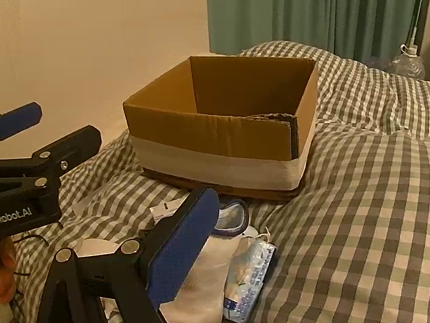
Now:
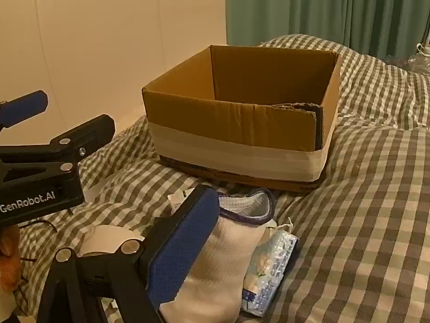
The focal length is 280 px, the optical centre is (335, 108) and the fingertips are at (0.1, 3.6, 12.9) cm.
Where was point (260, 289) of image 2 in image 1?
[240, 298]
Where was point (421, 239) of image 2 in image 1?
[395, 246]
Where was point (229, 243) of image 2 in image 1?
[204, 254]
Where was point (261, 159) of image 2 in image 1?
[240, 169]
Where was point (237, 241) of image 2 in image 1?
[211, 252]
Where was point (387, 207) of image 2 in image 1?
[361, 215]
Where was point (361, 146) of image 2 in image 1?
[339, 153]
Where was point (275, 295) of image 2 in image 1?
[255, 303]
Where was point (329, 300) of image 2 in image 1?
[305, 308]
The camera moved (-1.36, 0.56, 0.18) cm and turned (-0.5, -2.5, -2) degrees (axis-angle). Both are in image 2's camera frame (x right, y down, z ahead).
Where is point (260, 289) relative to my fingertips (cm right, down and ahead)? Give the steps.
Same point in image 1: (240, 298)
Lens distortion: too large to triangulate
Depth by eye ≈ 16.8 cm
Right of the camera ≈ -5.5 cm
Down from the camera ≈ 13.2 cm
Offset = (right, down, depth) − fingertips = (-5.5, 13.2, 16.8) − (0.1, 3.6, 12.9) = (-5.6, 9.6, 3.9) cm
Would the fingertips close on that exact spot? no
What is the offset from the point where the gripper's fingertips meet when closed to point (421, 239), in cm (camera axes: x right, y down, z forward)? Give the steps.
Same point in image 1: (395, 246)
Lens distortion: too large to triangulate
Depth by eye ≈ 17.2 cm
Right of the camera ≈ 5.9 cm
Down from the camera ≈ 9.0 cm
Offset = (right, down, depth) − fingertips = (5.9, 9.0, 17.2) − (0.1, 3.6, 12.9) = (5.8, 5.4, 4.3) cm
Would the fingertips close on that exact spot? no
